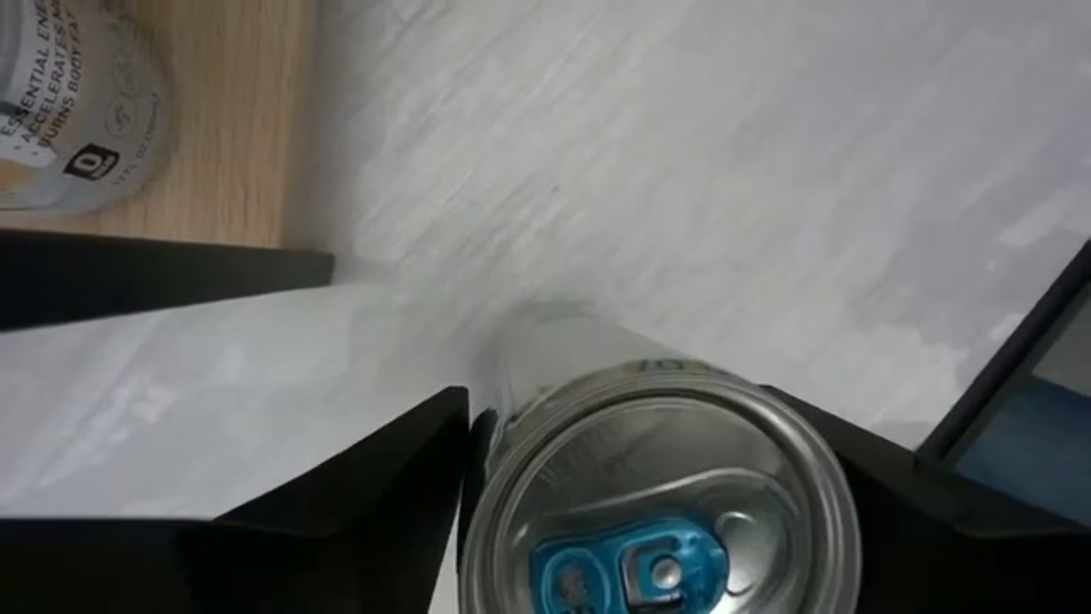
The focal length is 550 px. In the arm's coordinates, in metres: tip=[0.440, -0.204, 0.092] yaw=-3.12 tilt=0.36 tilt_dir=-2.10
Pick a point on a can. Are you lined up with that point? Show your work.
Can: at (665, 502)
Going straight down, the gripper lands at: (601, 408)
Offset right in the picture ≈ 0.000 m
Offset up in the picture ≈ -0.005 m
Picture right, in the arm's axes = (cos(yaw), sin(yaw)) = (cos(-3.12), sin(-3.12)) = (-1.000, -0.022)
Picture up, in the arm's axes = (-sin(yaw), cos(yaw)) = (0.022, -1.000)
Move = offset right · picture right + offset up · picture up = 0.000 · (-1.000, -0.022) + (-0.005) · (0.022, -1.000) = (0.000, 0.005) m
Goal = tip + move = (0.440, -0.204) + (0.000, 0.005) = (0.440, -0.199) m
Length of the move = √(0.000² + 0.005²) = 0.005 m
Lined up (within 0.02 m)? 0.005 < 0.02, so yes
